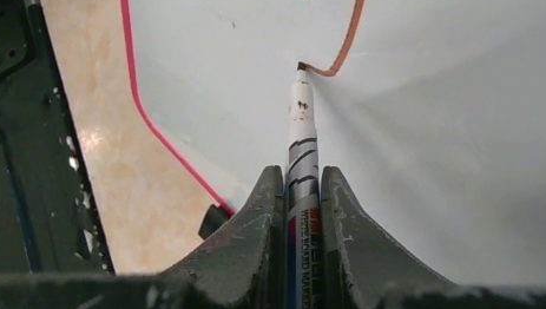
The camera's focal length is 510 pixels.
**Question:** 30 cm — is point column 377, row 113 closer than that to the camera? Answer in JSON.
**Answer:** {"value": true}

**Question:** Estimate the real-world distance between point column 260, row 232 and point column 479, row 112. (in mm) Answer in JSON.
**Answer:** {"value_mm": 79}

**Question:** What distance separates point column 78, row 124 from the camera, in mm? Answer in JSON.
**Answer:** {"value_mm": 417}

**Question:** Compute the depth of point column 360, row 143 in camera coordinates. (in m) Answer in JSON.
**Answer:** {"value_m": 0.189}

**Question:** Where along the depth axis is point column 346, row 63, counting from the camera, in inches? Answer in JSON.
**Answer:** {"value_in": 6.7}

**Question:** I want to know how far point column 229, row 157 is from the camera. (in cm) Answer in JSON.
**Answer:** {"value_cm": 28.1}

